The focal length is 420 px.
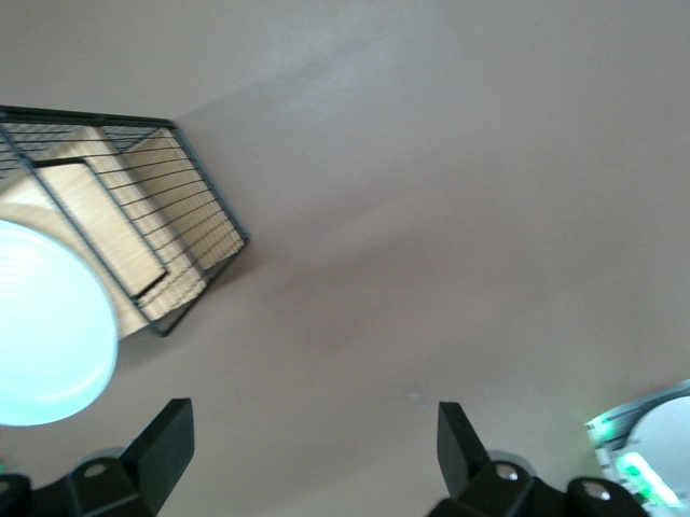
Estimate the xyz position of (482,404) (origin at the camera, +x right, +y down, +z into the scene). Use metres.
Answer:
(0.185, 0.198, 0.569)

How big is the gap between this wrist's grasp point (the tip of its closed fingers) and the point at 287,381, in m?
0.411

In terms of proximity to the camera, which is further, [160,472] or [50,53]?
[50,53]

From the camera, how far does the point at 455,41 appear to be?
1.416 ft

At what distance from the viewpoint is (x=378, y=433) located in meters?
0.582

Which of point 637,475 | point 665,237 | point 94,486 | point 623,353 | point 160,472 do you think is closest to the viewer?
point 94,486

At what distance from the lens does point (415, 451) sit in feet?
1.945

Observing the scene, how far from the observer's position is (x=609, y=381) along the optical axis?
0.560 meters

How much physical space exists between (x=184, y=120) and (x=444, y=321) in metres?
0.388

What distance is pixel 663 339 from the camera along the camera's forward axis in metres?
0.540

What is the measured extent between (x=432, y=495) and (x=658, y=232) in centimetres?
47.4

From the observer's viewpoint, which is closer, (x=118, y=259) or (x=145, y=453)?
(x=145, y=453)

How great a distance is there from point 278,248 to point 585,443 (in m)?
0.514

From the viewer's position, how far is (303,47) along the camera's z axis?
434 millimetres

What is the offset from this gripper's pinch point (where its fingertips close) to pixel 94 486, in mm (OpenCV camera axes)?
(-49, -6, -66)

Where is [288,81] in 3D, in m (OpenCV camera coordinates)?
(-0.063, -0.191, 0.444)

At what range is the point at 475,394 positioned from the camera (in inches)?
22.24

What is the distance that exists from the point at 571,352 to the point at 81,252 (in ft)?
1.861

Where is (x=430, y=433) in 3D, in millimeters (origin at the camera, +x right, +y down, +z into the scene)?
(116, 244, 583)

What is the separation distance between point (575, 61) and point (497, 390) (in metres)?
0.409

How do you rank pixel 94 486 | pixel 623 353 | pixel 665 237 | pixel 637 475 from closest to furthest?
pixel 94 486
pixel 665 237
pixel 623 353
pixel 637 475

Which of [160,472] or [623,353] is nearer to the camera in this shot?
[160,472]

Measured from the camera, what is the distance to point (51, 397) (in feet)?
1.214

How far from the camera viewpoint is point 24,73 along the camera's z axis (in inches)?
17.32

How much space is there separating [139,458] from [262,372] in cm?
45.2

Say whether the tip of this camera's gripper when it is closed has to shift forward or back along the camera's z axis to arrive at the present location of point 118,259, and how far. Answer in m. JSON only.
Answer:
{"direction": "forward", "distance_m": 0.175}

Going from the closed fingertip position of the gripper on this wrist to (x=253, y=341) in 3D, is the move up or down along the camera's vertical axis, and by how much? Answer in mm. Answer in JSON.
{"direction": "down", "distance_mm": 46}
